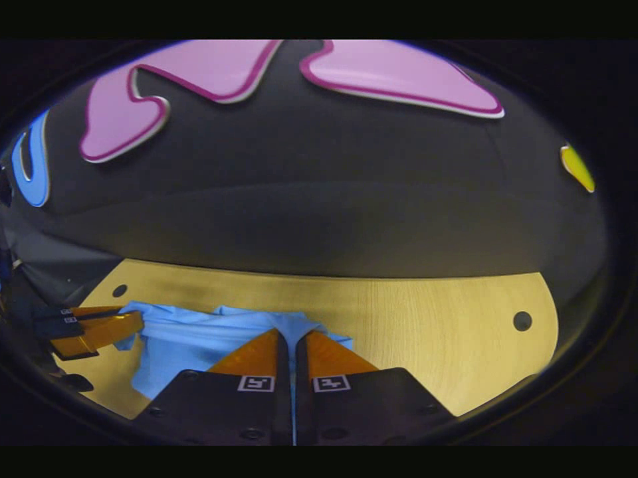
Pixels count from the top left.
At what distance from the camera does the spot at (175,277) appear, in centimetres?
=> Approximately 34.5 cm.
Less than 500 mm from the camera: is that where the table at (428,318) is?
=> yes
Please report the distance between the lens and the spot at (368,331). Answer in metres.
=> About 0.275 m.
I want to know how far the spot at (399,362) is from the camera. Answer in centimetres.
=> Somewhere near 21.9 cm.
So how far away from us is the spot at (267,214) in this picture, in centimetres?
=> Maybe 22.0 cm.
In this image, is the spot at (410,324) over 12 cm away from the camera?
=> yes
